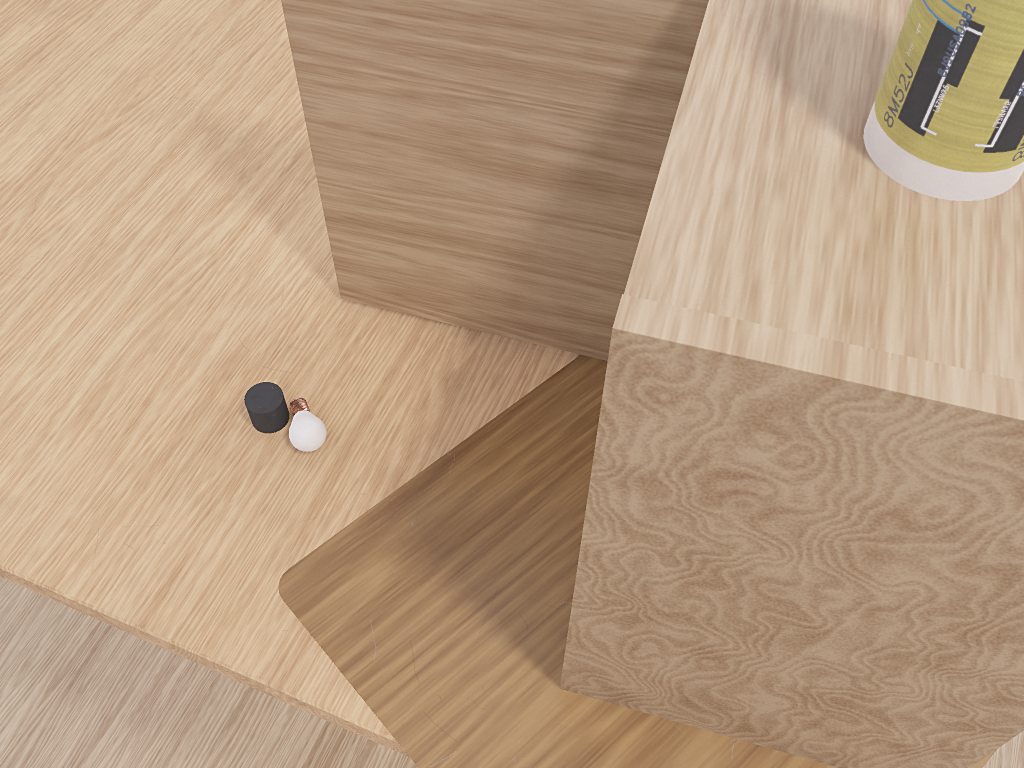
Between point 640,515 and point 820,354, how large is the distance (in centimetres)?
13.6

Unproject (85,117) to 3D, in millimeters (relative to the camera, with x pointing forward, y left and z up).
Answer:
(1004, 437, 273)

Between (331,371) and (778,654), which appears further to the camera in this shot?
(331,371)

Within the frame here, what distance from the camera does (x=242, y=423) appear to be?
2.578ft

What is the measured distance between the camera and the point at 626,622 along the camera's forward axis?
1.790ft

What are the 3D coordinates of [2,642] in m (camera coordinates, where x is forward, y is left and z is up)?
(1.644, 0.855, -0.434)

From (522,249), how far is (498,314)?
0.085 metres

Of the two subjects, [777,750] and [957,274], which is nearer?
[957,274]

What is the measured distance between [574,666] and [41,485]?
0.433 metres

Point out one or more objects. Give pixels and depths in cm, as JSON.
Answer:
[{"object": "cap", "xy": [267, 407], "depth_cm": 76.0}]

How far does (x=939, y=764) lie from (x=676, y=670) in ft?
0.544

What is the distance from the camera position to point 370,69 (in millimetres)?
647

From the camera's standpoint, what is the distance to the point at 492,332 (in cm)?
83.4

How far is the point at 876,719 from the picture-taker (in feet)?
1.821

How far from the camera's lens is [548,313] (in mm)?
793

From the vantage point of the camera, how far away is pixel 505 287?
783 mm

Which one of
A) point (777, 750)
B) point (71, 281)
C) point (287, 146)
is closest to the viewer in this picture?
point (777, 750)

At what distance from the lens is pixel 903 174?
0.392 m
